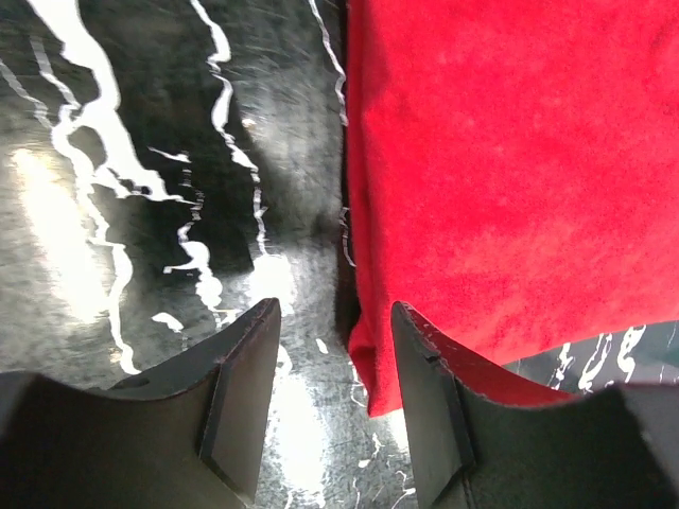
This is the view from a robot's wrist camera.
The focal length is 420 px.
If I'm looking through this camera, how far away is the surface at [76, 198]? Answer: around 0.130 m
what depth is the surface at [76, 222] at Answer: around 0.133 m
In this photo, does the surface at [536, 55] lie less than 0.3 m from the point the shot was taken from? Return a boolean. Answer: true
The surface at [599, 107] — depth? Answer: around 0.166 m
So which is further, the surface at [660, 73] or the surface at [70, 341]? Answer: the surface at [660, 73]
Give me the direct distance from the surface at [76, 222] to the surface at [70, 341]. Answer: around 0.045 m
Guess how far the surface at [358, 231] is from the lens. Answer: around 0.169 m
